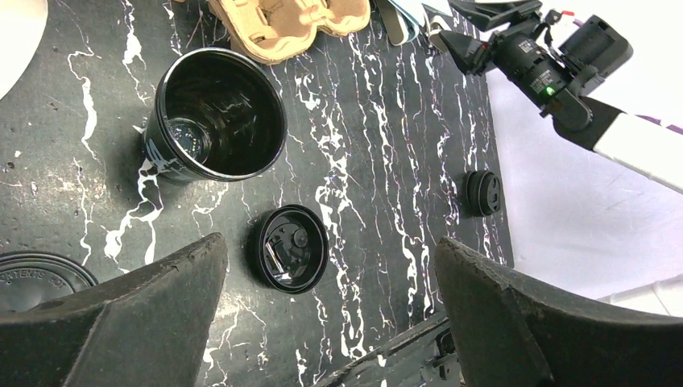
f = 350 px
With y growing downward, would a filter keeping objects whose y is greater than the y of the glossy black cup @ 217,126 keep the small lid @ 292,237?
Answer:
Yes.
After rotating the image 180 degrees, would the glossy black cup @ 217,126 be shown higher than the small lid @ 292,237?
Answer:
No.
